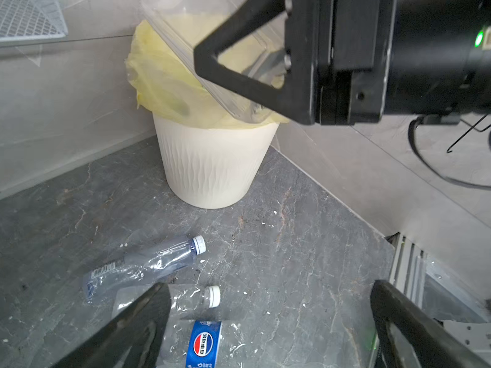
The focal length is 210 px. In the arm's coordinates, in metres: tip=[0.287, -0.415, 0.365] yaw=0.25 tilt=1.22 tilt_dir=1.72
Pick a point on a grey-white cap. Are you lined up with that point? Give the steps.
Grey-white cap: pixel (198, 240)
Going straight down, the gripper lands at: (218, 355)
Offset right in the image ≈ -0.063 m
Offset up in the image ≈ 0.163 m
Image right, in the arm's axes = (cos(yaw), sin(yaw)) = (cos(0.25), sin(0.25)) = (0.969, 0.247)
Image up, in the arm's axes = (-sin(yaw), cos(yaw)) = (-0.247, 0.969)
Move = offset right × image right + offset up × image up = -0.063 × (0.969, 0.247) + 0.163 × (-0.247, 0.969) = (-0.101, 0.142) m
Goal = tip + move = (0.287, -0.415) + (-0.101, 0.142) = (0.186, -0.273) m
Distance to move = √((-0.101)² + 0.142²) = 0.174 m
Lined up (within 0.02 m)? 0.174 ≥ 0.02, so no
